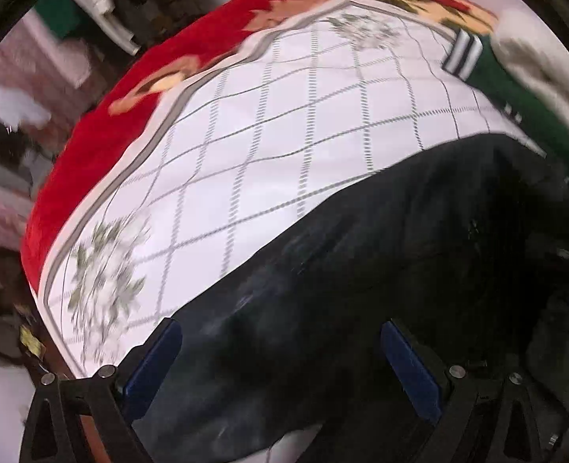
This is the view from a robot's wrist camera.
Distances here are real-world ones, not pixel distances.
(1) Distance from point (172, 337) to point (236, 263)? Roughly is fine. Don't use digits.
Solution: eight centimetres
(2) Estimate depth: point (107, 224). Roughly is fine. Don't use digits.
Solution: twenty centimetres
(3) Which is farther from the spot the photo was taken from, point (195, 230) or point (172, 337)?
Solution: point (195, 230)
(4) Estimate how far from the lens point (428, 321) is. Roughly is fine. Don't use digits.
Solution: thirteen centimetres
